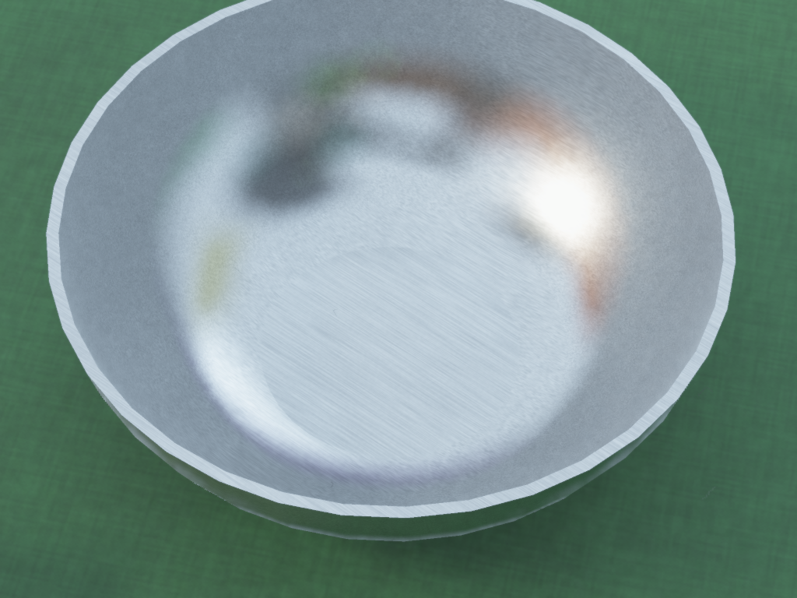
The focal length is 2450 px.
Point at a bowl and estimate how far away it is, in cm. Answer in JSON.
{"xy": [391, 258], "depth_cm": 67.0}
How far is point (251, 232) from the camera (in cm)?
66.7
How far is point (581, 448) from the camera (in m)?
0.615
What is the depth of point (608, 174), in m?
0.656
